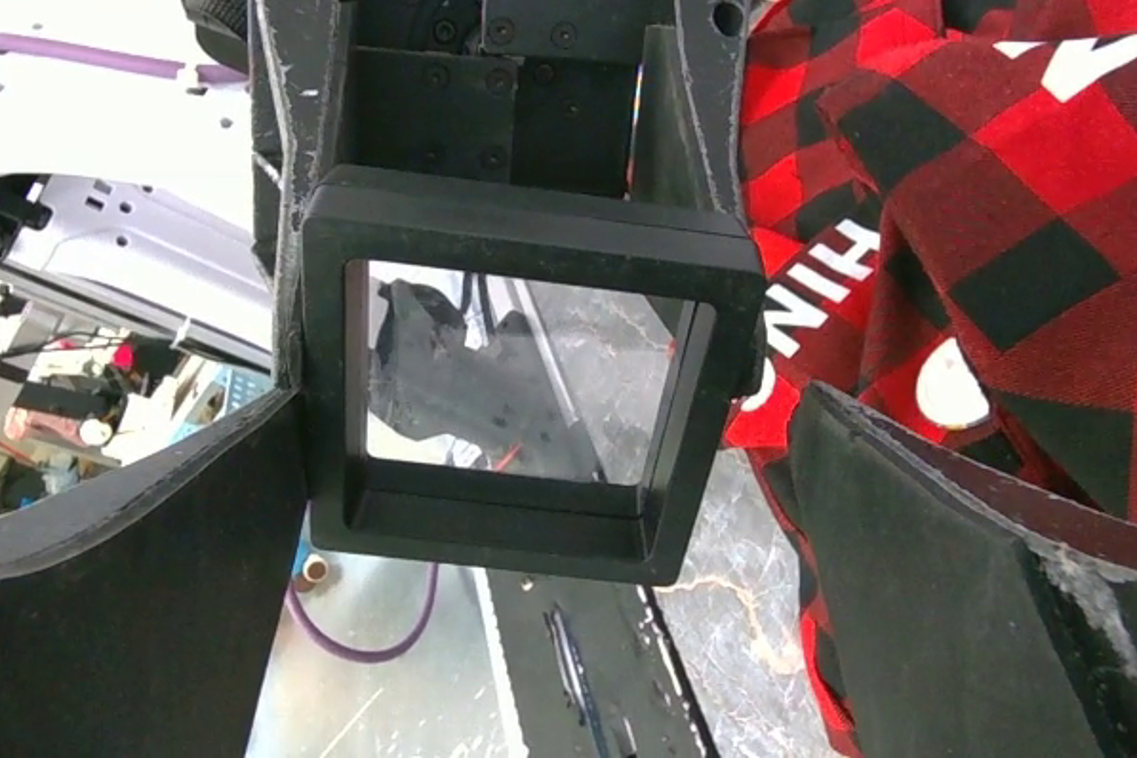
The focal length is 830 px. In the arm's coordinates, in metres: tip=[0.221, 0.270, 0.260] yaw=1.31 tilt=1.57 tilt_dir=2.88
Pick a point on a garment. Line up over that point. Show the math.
Garment: pixel (1059, 77)
Going straight down, the gripper lands at: (551, 396)
Gap right in the image ≈ 0.087 m
Gap up in the image ≈ 0.128 m
Image right, in the arm's axes = (cos(yaw), sin(yaw)) = (cos(1.31), sin(1.31)) = (0.258, 0.966)
Image up, in the arm's axes = (-sin(yaw), cos(yaw)) = (-0.966, 0.258)
Move = gap right * image right + gap up * image up = 0.087 * (0.258, 0.966) + 0.128 * (-0.966, 0.258) = (-0.101, 0.117) m
Target = tip + move = (0.221, 0.270) + (-0.101, 0.117) = (0.120, 0.387) m
Distance to move = sqrt((-0.101)^2 + 0.117^2) = 0.155 m
Lined up before the move (within 0.02 m)? 0.155 >= 0.02, so no
